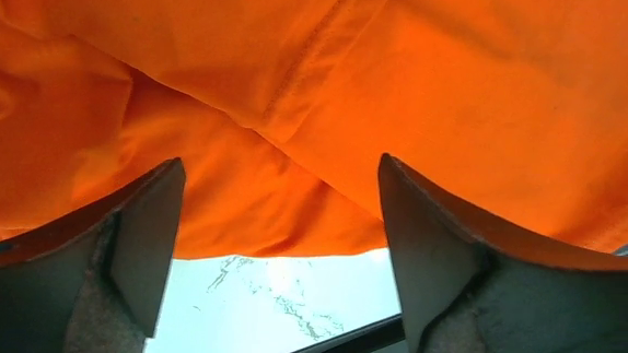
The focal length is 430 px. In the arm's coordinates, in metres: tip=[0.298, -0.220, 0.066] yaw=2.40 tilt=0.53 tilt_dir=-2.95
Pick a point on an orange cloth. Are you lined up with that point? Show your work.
Orange cloth: pixel (269, 19)
Spot straight below the gripper: (251, 122)
Gap right in the picture: about 0.012 m
Gap up in the picture: about 0.041 m
Picture right, in the arm's axes = (cos(yaw), sin(yaw)) = (cos(2.40), sin(2.40)) = (-0.737, 0.675)
Picture up, in the arm's axes = (-sin(yaw), cos(yaw)) = (-0.675, -0.737)
Move = gap right * picture right + gap up * picture up = 0.012 * (-0.737, 0.675) + 0.041 * (-0.675, -0.737) = (-0.037, -0.022) m
Target = tip + move = (0.298, -0.220) + (-0.037, -0.022) = (0.261, -0.242) m
Distance to move = sqrt((-0.037)^2 + (-0.022)^2) = 0.043 m
Lined up (within 0.02 m)? 0.043 >= 0.02, so no
